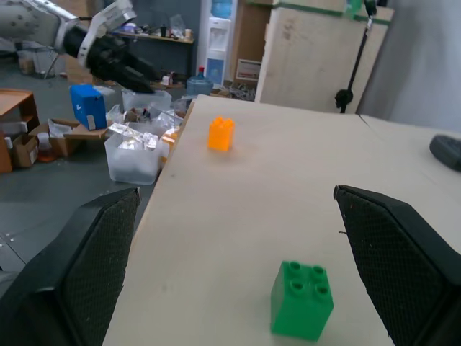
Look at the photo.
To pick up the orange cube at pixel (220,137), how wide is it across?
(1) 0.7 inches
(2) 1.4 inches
2
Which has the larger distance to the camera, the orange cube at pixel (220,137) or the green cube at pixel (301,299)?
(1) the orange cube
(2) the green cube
1
